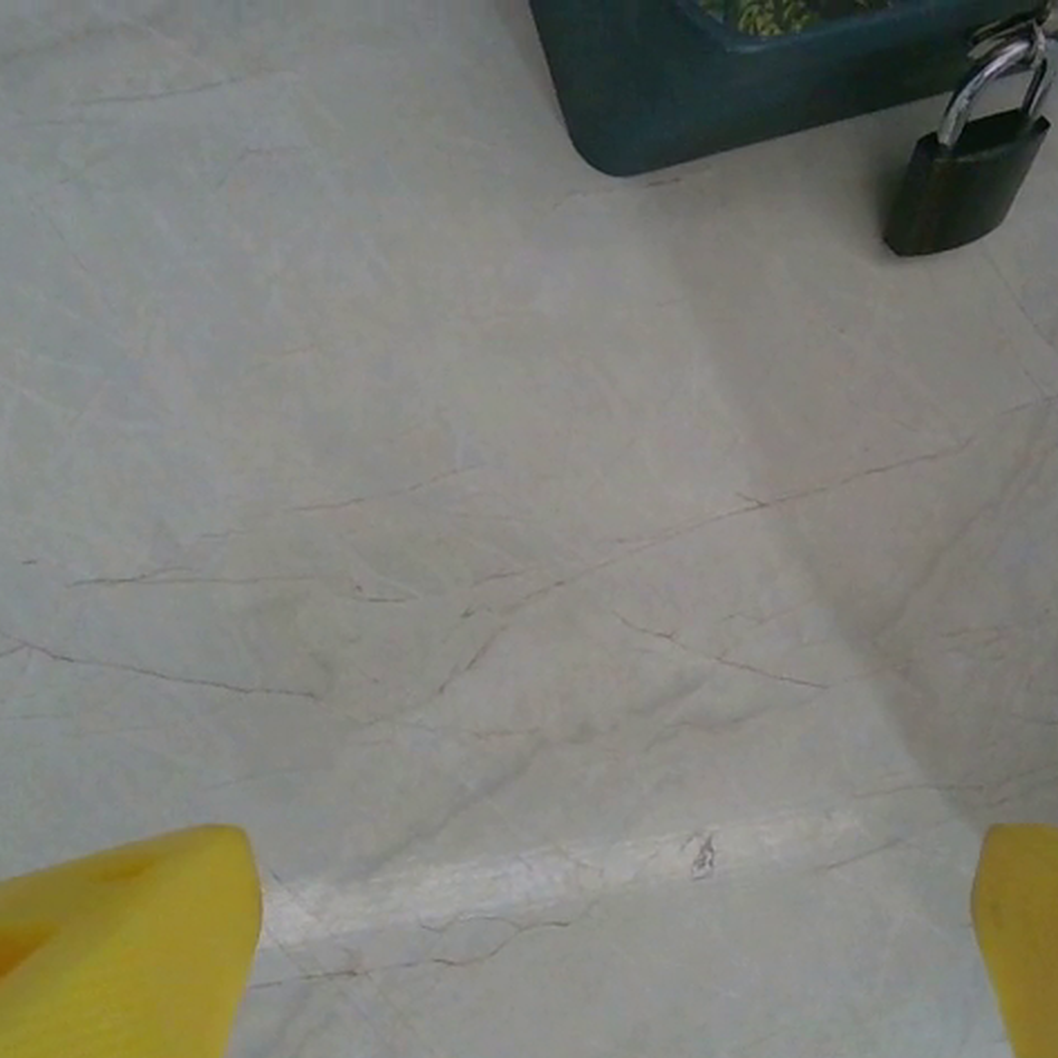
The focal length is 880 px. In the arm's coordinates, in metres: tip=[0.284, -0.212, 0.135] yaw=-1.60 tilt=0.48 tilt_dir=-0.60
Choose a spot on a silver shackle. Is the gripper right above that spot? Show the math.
Silver shackle: pixel (958, 106)
Going straight down, the gripper lands at: (477, 664)
Gap right in the picture ≈ 0.098 m
Gap up in the picture ≈ 0.120 m
Picture right, in the arm's axes = (cos(yaw), sin(yaw)) = (cos(-1.60), sin(-1.60)) = (-0.029, -1.000)
Picture up, in the arm's axes = (-sin(yaw), cos(yaw)) = (1.000, -0.029)
Move = gap right × picture right + gap up × picture up = 0.098 × (-0.029, -1.000) + 0.120 × (1.000, -0.029) = (0.117, -0.101) m
Target = tip + move = (0.284, -0.212) + (0.117, -0.101) = (0.401, -0.313) m
Length of the move = √(0.117² + (-0.101)²) = 0.155 m
Lined up (within 0.02 m)? 0.155 ≥ 0.02, so no
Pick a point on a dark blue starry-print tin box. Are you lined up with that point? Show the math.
Dark blue starry-print tin box: pixel (645, 90)
Going straight down, the gripper lands at: (477, 664)
Gap right in the picture ≈ 0.027 m
Gap up in the picture ≈ 0.113 m
Picture right, in the arm's axes = (cos(yaw), sin(yaw)) = (cos(-1.60), sin(-1.60)) = (-0.029, -1.000)
Picture up, in the arm's axes = (-sin(yaw), cos(yaw)) = (1.000, -0.029)
Move = gap right × picture right + gap up × picture up = 0.027 × (-0.029, -1.000) + 0.113 × (1.000, -0.029) = (0.112, -0.030) m
Target = tip + move = (0.284, -0.212) + (0.112, -0.030) = (0.396, -0.242) m
Length of the move = √(0.112² + (-0.030)²) = 0.116 m
Lined up (within 0.02 m)? 0.116 ≥ 0.02, so no
